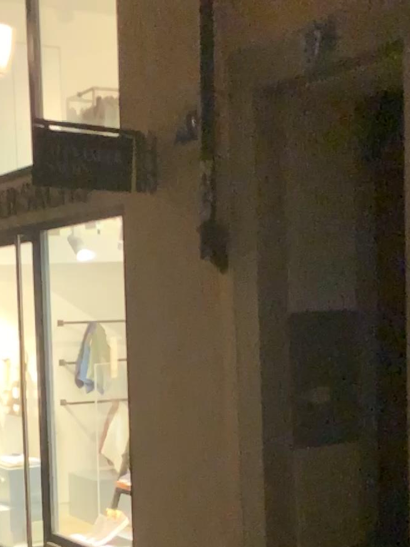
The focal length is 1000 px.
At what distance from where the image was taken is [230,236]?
4.89 metres

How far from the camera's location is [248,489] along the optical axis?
4829 mm

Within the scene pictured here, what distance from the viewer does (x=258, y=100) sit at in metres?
4.81

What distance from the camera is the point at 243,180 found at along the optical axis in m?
4.85

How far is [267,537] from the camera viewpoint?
4.76 m

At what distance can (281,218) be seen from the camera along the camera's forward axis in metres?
4.87

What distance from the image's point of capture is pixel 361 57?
14.1 ft

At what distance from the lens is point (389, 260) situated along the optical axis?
5038mm
